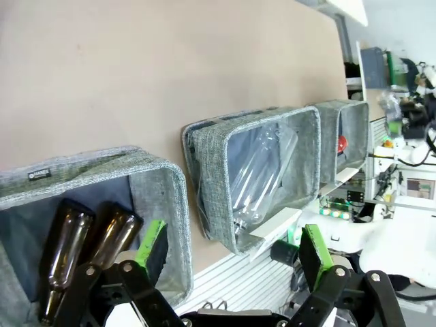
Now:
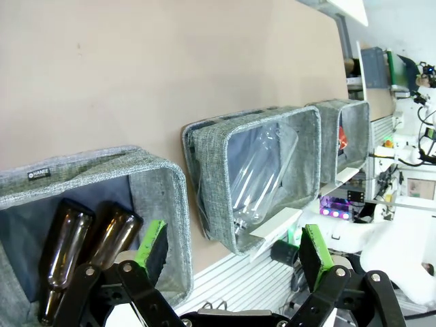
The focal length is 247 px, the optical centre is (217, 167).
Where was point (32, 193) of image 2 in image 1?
[32, 194]
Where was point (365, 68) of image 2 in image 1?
[365, 68]
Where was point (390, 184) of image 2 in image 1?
[389, 184]
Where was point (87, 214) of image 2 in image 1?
[88, 215]
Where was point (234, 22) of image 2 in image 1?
[234, 23]
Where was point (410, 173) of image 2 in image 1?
[410, 173]
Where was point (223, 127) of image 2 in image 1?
[222, 128]
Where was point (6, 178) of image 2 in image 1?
[6, 178]
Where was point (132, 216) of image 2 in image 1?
[132, 217]
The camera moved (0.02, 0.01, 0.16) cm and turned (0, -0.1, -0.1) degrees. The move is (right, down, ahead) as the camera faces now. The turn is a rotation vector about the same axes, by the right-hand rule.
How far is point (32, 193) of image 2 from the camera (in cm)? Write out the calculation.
In image 1: (32, 194)
Lens distortion: too large to triangulate
Depth ≈ 17.7 cm
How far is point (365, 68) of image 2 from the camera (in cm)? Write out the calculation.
In image 1: (365, 68)
Lens distortion: too large to triangulate
Depth ≈ 152.2 cm
